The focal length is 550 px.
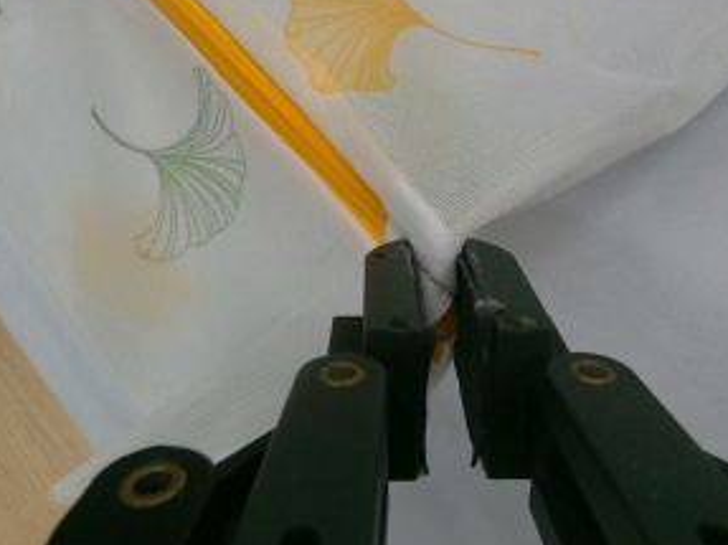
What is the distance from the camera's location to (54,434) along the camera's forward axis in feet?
0.591

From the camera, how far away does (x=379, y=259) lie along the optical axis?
0.319 feet

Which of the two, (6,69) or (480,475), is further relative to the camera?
(6,69)

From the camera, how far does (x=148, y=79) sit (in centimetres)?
18.9

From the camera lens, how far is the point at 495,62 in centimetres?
14.8

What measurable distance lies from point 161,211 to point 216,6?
6.7cm

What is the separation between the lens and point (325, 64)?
6.37 inches

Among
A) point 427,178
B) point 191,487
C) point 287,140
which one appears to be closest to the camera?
point 191,487

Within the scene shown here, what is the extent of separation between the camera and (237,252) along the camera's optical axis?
0.548ft

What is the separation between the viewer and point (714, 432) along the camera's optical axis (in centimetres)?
12.1

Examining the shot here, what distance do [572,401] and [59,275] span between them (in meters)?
0.174

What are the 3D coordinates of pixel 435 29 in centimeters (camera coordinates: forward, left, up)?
(16.0, -2.1, 7.1)

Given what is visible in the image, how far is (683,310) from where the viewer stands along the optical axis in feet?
0.424

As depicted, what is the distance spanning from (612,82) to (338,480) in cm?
11.9

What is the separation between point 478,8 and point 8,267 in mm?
174

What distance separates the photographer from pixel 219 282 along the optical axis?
16.7 cm

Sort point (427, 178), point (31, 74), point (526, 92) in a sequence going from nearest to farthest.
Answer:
point (427, 178) → point (526, 92) → point (31, 74)

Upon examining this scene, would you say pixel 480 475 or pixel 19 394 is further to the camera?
pixel 19 394

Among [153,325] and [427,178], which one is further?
[153,325]

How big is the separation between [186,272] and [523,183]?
106 mm

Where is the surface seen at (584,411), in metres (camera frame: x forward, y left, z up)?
(0.062, -0.025, -0.016)

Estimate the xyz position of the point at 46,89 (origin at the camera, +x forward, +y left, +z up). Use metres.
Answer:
(0.203, 0.112, 0.065)

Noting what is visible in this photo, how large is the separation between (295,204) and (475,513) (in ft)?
0.320
